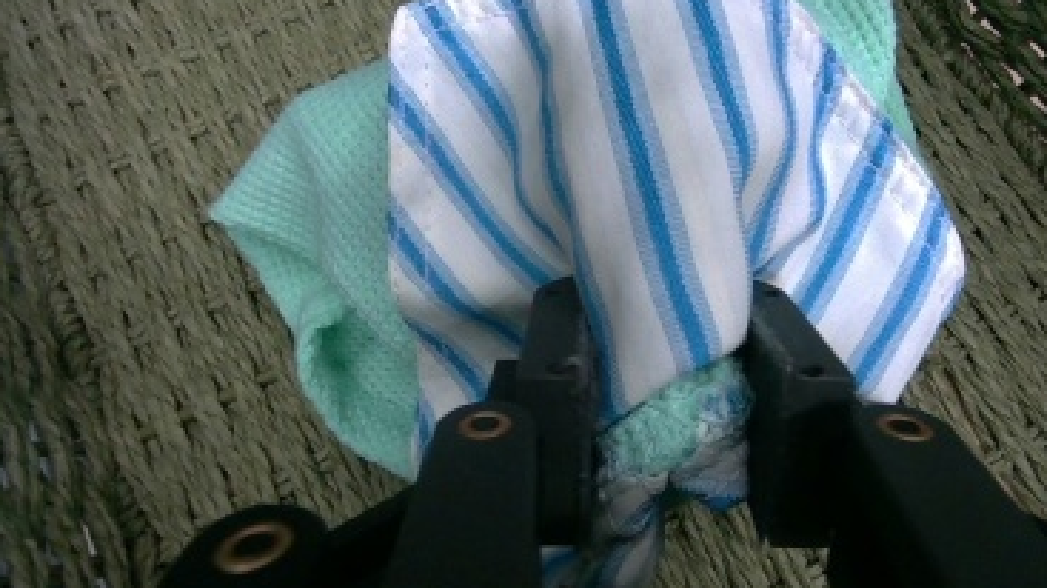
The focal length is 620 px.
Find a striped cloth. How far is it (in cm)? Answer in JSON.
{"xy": [646, 147], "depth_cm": 8.5}
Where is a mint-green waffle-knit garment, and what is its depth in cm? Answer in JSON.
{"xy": [300, 209], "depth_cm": 12.2}
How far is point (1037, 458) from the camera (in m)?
0.154
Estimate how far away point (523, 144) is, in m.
0.097
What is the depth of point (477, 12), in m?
0.095
